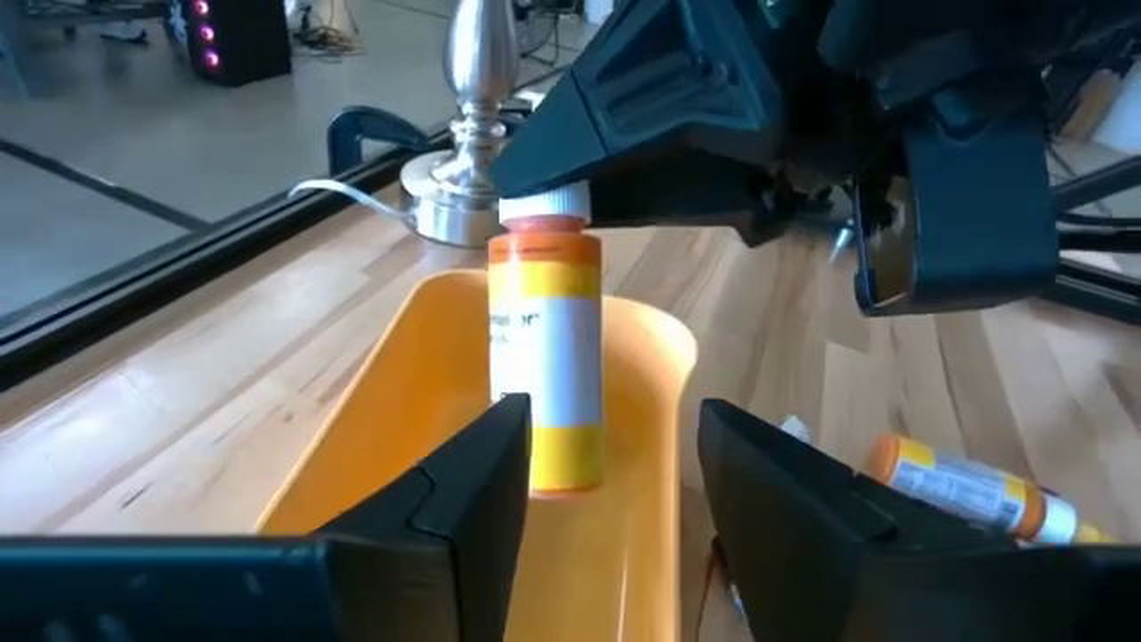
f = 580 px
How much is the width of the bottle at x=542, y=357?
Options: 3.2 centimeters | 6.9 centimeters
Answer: 3.2 centimeters
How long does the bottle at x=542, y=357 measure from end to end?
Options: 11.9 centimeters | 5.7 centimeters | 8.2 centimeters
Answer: 8.2 centimeters
